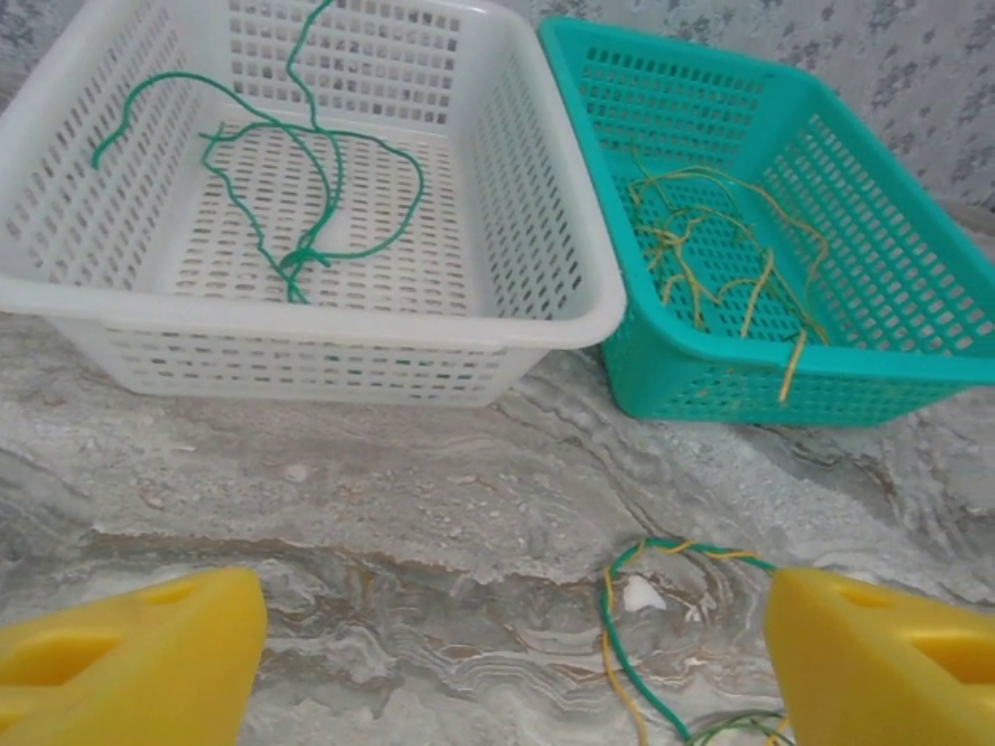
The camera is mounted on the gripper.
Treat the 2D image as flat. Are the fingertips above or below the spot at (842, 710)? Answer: above
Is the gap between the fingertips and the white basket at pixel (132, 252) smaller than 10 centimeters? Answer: nope
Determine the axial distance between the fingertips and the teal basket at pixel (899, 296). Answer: about 13.2 inches
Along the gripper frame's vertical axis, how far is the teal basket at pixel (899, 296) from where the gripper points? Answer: down by 2.4 inches
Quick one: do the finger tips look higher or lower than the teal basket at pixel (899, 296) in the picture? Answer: lower
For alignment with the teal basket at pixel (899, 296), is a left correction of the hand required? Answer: nope
